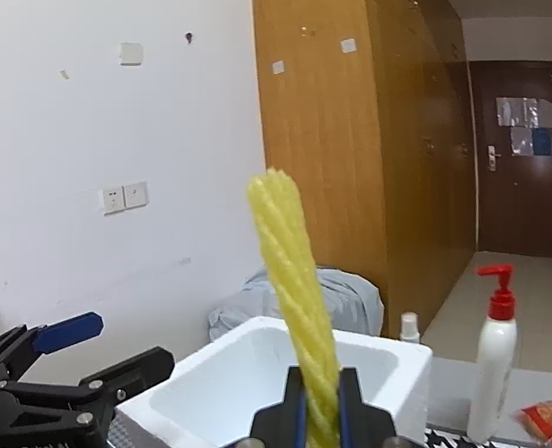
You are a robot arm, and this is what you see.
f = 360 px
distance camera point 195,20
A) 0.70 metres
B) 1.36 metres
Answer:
B) 1.36 metres
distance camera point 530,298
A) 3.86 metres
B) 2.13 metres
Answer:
B) 2.13 metres
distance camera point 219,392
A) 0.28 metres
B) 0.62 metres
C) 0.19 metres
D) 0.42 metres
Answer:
A) 0.28 metres
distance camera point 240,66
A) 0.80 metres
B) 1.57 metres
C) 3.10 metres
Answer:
B) 1.57 metres
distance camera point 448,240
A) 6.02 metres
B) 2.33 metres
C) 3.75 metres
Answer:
B) 2.33 metres
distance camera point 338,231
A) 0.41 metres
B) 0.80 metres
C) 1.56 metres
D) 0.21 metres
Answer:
C) 1.56 metres
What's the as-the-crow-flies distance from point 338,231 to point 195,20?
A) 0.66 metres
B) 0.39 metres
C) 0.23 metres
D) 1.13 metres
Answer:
D) 1.13 metres
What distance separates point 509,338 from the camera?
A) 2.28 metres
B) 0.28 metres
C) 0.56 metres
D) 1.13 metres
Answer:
B) 0.28 metres
